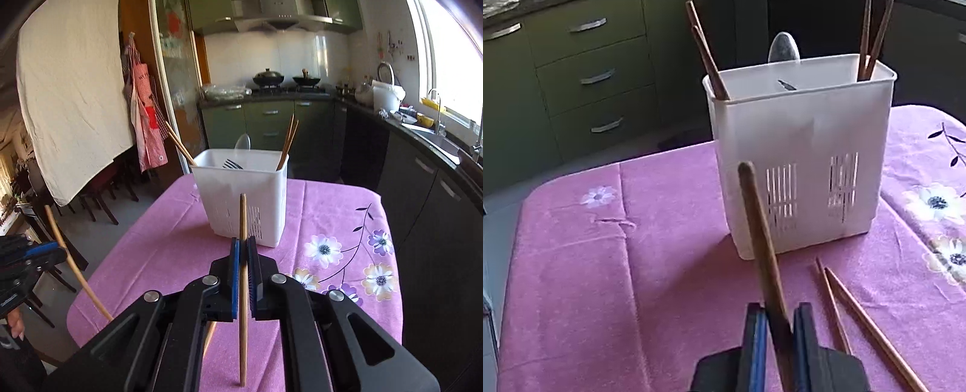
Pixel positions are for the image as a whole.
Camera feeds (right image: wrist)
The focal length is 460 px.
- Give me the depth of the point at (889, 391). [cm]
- 28.0 cm
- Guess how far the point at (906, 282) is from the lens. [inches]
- 14.2 in
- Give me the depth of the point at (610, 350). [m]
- 0.339 m
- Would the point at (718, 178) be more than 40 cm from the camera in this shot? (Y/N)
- Y
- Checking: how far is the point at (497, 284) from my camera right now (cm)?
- 144.5 cm
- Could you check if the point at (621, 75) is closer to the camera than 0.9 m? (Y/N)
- N
